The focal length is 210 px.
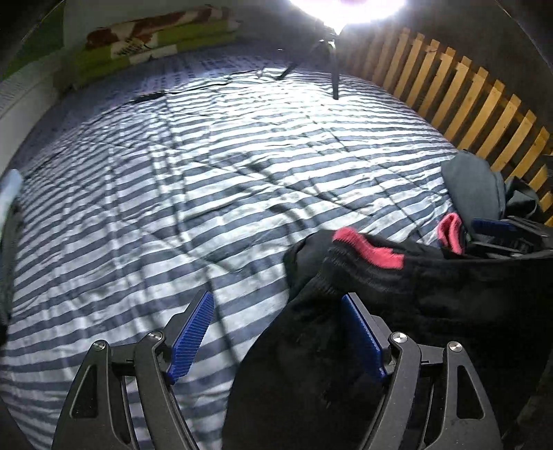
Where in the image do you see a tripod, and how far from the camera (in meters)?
[335, 78], 0.425 meters

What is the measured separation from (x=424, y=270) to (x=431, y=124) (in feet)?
2.014

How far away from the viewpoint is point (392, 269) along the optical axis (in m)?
0.141

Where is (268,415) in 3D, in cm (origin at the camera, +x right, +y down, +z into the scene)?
(-0.6, 11.0, 9.6)

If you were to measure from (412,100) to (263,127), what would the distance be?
1.886 ft

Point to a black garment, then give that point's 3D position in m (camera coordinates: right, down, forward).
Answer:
[397,305], at (0.087, 0.051, 0.133)

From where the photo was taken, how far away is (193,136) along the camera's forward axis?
26.1 cm

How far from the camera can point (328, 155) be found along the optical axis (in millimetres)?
265

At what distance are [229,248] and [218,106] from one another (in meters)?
0.289

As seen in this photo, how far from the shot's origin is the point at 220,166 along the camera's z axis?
232 mm

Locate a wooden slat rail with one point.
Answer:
[476, 100]

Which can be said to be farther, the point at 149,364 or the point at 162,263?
the point at 162,263

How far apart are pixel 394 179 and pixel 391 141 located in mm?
113

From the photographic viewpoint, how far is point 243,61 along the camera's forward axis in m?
0.531

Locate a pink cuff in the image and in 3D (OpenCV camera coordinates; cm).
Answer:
[449, 232], at (22.0, -0.3, 21.0)

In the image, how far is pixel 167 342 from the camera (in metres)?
0.069

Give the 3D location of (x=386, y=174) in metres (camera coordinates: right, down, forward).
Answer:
(0.150, -0.083, 0.261)

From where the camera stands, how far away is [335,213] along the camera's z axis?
21.4 centimetres

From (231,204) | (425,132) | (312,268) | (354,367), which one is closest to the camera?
(354,367)

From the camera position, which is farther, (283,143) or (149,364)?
(283,143)

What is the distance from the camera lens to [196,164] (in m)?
0.231

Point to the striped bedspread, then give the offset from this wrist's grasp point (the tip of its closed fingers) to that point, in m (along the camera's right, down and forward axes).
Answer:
[214, 166], offset (-0.073, -0.114, 0.101)
